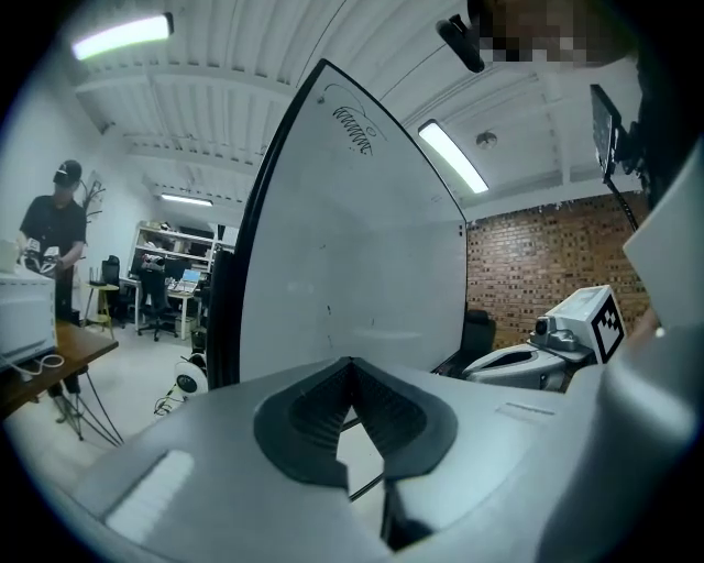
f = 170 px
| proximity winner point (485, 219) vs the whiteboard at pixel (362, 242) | The whiteboard at pixel (362, 242). |
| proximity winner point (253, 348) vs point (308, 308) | Point (253, 348). |
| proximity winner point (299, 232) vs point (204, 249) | Point (299, 232). |
